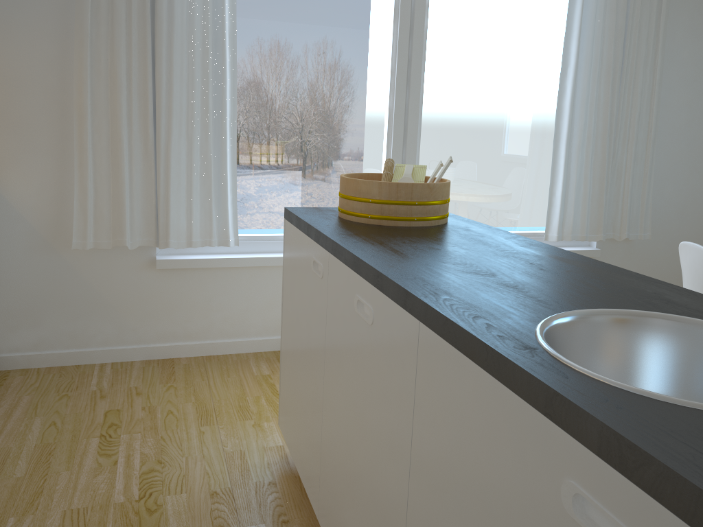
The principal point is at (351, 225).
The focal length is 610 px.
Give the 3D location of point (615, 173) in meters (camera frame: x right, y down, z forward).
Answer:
(1.66, -0.32, 3.82)

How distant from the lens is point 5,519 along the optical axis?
6.18ft

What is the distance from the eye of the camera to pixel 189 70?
2.92 m

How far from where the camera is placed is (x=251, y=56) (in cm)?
318

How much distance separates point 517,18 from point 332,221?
2.33 metres

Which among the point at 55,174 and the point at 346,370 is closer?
the point at 346,370

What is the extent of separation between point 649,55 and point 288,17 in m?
2.25

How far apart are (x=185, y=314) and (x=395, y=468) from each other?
2211 mm

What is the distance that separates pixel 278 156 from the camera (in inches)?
130

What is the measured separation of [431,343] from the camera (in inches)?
41.5

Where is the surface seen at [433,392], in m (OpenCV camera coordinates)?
(0.14, 0.29, 1.05)

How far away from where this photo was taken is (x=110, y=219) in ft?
9.60

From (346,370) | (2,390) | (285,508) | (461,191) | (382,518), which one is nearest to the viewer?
(382,518)

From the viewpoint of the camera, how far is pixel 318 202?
342cm

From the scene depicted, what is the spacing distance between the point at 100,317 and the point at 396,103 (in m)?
1.94

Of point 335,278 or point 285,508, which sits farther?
point 285,508

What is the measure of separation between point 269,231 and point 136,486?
1571mm

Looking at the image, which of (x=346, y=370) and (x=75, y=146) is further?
(x=75, y=146)

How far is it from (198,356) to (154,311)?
1.13 feet

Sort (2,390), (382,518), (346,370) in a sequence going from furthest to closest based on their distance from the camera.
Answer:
(2,390) > (346,370) > (382,518)

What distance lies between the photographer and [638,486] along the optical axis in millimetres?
608

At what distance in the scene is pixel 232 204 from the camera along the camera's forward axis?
3132 millimetres

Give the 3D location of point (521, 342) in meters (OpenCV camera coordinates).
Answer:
(0.25, 0.17, 0.89)
